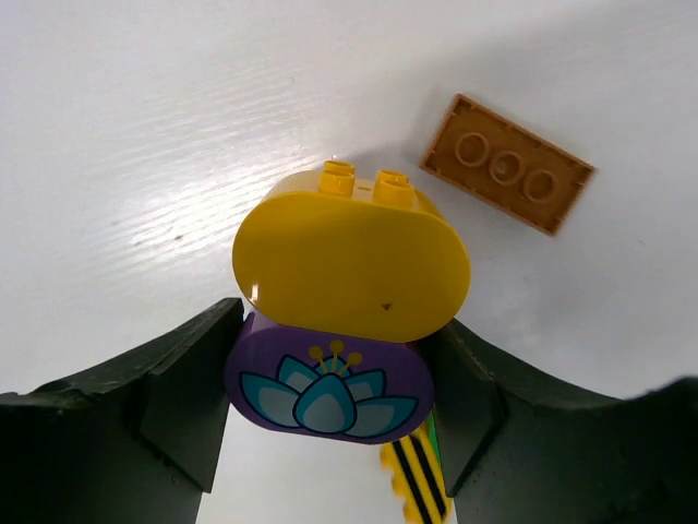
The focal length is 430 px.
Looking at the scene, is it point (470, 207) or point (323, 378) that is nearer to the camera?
point (323, 378)

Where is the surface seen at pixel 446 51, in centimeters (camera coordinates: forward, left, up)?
(16.6, -3.8, 8.3)

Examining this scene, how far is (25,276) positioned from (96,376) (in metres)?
0.152

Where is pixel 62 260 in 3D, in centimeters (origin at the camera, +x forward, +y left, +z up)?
(19.3, 13.0, 0.3)

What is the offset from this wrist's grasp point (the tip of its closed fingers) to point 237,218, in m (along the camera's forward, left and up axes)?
(0.036, 0.042, 0.037)

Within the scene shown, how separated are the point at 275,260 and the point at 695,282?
185 mm

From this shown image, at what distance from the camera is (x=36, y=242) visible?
19.1cm

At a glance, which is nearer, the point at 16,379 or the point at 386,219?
the point at 386,219

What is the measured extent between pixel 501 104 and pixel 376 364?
4.65 inches

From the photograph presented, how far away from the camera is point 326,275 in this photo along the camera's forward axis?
0.108 metres

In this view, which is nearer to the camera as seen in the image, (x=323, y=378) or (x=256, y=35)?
(x=323, y=378)

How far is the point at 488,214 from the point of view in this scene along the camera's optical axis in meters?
0.180

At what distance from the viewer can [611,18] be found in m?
0.160

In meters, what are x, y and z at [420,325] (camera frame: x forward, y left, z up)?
(0.112, -0.019, -0.016)

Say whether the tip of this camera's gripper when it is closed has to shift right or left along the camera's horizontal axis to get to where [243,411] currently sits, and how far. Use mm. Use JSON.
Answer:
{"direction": "left", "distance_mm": 25}

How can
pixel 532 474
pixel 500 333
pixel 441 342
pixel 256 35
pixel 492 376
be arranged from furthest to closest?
1. pixel 500 333
2. pixel 256 35
3. pixel 441 342
4. pixel 492 376
5. pixel 532 474

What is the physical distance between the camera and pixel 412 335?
113mm

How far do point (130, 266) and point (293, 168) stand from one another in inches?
3.43

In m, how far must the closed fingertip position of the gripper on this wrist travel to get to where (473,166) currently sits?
0.077

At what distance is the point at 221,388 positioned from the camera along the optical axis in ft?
0.412

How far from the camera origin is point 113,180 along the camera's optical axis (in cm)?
18.3

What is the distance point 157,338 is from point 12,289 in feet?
0.466

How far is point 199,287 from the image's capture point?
0.194 metres

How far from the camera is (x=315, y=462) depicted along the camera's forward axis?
214mm

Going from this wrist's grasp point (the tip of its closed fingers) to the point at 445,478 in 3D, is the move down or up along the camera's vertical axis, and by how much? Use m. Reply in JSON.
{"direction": "down", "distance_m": 0.040}

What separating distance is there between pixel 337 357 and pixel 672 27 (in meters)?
0.176

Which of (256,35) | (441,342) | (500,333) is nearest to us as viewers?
(441,342)
